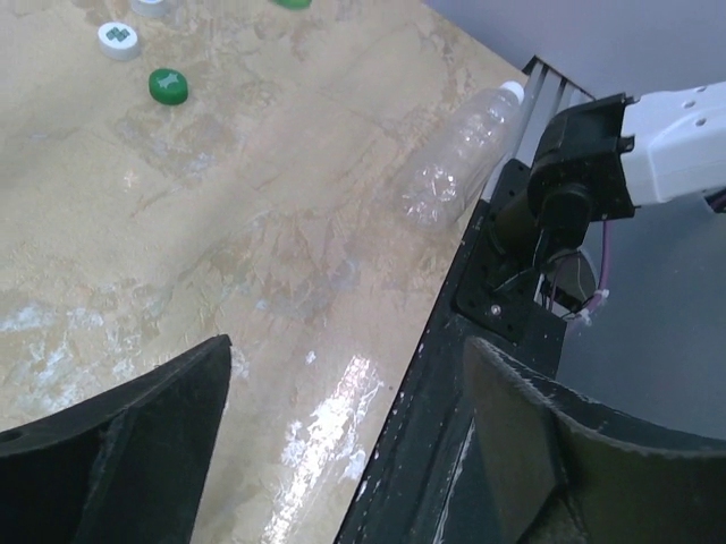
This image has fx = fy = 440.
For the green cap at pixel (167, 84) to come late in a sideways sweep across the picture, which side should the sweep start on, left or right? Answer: right
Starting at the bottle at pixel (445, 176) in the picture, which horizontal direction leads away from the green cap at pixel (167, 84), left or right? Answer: right
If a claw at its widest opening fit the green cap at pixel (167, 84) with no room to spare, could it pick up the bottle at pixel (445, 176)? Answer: no
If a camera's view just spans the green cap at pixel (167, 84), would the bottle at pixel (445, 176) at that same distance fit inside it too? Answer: no
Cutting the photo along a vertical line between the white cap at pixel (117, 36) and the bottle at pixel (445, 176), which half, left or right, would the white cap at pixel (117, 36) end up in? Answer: left
